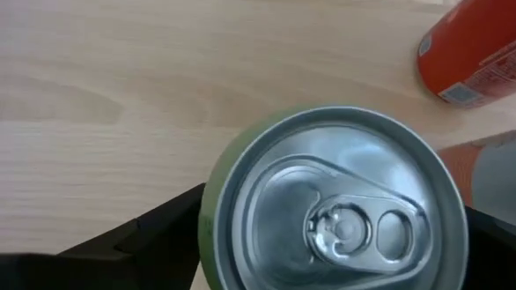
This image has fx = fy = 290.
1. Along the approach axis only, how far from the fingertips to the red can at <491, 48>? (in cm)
6.1 centimeters.
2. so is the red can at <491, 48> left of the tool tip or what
No.
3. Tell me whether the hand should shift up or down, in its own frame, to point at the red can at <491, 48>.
Up.
